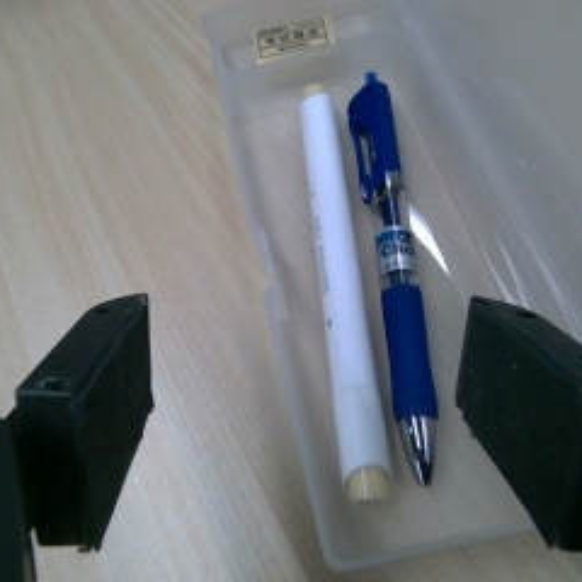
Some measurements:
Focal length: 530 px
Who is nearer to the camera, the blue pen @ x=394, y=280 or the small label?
The blue pen.
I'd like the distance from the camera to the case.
17.0 cm.
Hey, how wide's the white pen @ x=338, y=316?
1.2 cm.
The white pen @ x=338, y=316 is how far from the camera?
15.4 cm.
